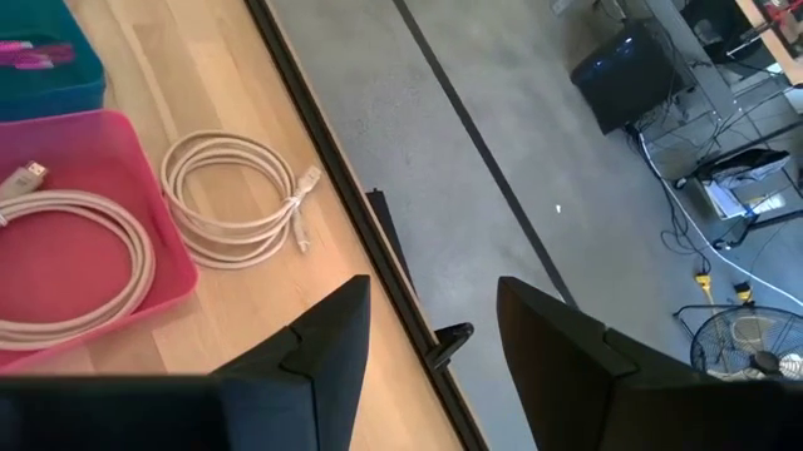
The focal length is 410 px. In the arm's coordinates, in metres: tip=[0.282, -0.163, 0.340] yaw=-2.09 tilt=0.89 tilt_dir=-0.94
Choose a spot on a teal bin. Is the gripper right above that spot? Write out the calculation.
Teal bin: at (38, 93)
Spot straight below the gripper: (247, 374)
Error right in the picture ≈ -0.211 m
Error up in the picture ≈ 0.210 m
Picture right, in the arm's axes = (cos(yaw), sin(yaw)) = (cos(-2.09), sin(-2.09)) = (-0.496, -0.868)
Picture up, in the arm's axes = (-sin(yaw), cos(yaw)) = (0.868, -0.496)
Move = error right * picture right + error up * picture up = -0.211 * (-0.496, -0.868) + 0.210 * (0.868, -0.496) = (0.287, 0.079) m
New position = tip + move = (0.282, -0.163) + (0.287, 0.079) = (0.569, -0.084) m
Distance to move = sqrt(0.287^2 + 0.079^2) = 0.298 m
Lined up (within 0.02 m)? 0.298 >= 0.02, so no
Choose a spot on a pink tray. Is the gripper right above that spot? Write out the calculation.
Pink tray: at (65, 267)
Spot straight below the gripper: (247, 374)
Error right in the picture ≈ -0.169 m
Error up in the picture ≈ 0.083 m
Picture right, in the arm's axes = (cos(yaw), sin(yaw)) = (cos(-2.09), sin(-2.09)) = (-0.496, -0.868)
Picture up, in the arm's axes = (-sin(yaw), cos(yaw)) = (0.868, -0.496)
Move = error right * picture right + error up * picture up = -0.169 * (-0.496, -0.868) + 0.083 * (0.868, -0.496) = (0.156, 0.106) m
New position = tip + move = (0.282, -0.163) + (0.156, 0.106) = (0.438, -0.057) m
Distance to move = sqrt(0.156^2 + 0.106^2) = 0.189 m
Lined up (within 0.02 m)? 0.189 >= 0.02, so no
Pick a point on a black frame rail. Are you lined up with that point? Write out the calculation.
Black frame rail: at (349, 193)
Spot straight below the gripper: (247, 374)
Error right in the picture ≈ 0.091 m
Error up in the picture ≈ 0.220 m
Picture right, in the arm's axes = (cos(yaw), sin(yaw)) = (cos(-2.09), sin(-2.09)) = (-0.496, -0.868)
Picture up, in the arm's axes = (-sin(yaw), cos(yaw)) = (0.868, -0.496)
Move = error right * picture right + error up * picture up = 0.091 * (-0.496, -0.868) + 0.220 * (0.868, -0.496) = (0.146, -0.188) m
New position = tip + move = (0.282, -0.163) + (0.146, -0.188) = (0.428, -0.351) m
Distance to move = sqrt(0.146^2 + (-0.188)^2) = 0.238 m
Lined up (within 0.02 m)? 0.238 >= 0.02, so no
